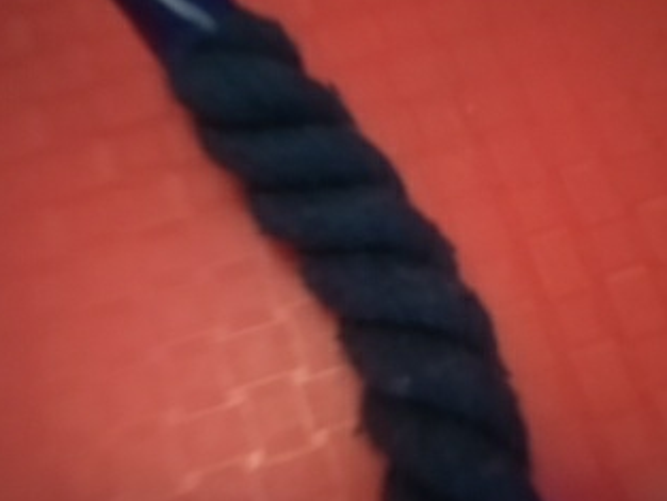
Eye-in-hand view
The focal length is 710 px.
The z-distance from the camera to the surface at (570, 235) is 94 mm.
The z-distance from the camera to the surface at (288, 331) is 92 mm.
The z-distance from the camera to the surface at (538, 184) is 97 mm.
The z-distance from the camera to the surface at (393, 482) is 84 mm.
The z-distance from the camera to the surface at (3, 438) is 89 mm.
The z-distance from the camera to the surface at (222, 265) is 95 mm.
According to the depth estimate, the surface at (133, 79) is 104 mm from the camera.
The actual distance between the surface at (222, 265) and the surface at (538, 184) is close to 44 mm.
